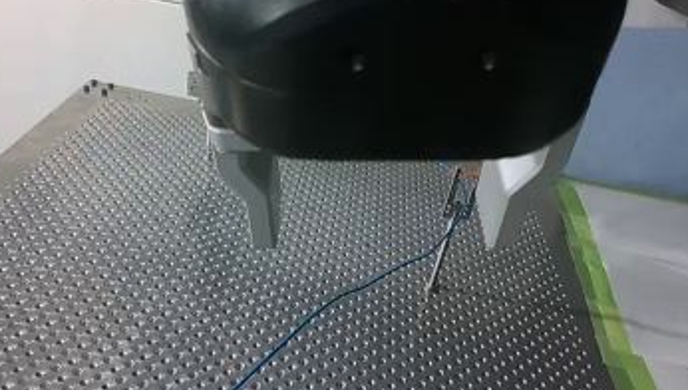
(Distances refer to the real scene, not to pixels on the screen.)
From the point at (394, 188) to the point at (333, 247) it is 202 mm.
The z-distance from the camera to the point at (333, 247) is 769 mm.
The photo places the point at (410, 195) at a depth of 915 mm.
Relative to the camera, the point at (394, 188) sits at a depth of 931 mm.
From the lens, the point at (651, 90) is about 1310 mm away.
The estimated distance from the point at (673, 116) to the point at (410, 195) is 696 mm.
From the point at (651, 90) to the point at (76, 124) it is 1136 mm.
From the viewpoint of this photo, the point at (76, 124) is 923 mm away.
